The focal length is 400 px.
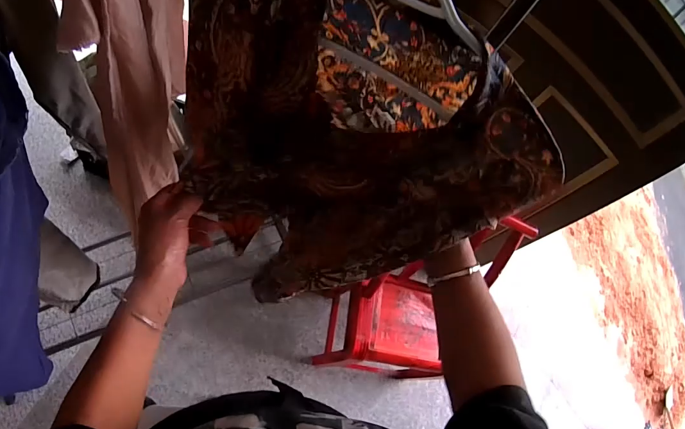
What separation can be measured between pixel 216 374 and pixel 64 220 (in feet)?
2.720

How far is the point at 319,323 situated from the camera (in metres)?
1.449

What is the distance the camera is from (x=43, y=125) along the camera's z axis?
4.590 feet

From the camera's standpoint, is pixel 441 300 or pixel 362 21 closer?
pixel 362 21

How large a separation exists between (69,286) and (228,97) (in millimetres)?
556

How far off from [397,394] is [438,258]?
1.230 metres

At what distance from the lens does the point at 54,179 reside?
128.5 centimetres

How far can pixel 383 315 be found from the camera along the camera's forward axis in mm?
1193

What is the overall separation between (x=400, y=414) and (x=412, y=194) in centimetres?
132.5

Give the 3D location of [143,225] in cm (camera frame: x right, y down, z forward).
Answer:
(-20.1, 0.6, 36.8)

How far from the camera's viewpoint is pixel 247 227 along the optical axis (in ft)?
1.522

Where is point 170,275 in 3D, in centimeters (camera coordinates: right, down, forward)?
(-16.5, 5.7, 35.0)

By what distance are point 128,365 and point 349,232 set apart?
270mm

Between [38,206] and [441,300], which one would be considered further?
[441,300]

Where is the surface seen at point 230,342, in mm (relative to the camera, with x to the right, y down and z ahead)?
(-387, 445, 1288)

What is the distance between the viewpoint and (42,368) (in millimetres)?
239

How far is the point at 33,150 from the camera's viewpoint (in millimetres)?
1298

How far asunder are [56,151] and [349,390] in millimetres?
1563

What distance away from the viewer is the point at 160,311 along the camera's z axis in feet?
1.110

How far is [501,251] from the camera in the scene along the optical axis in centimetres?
111.1
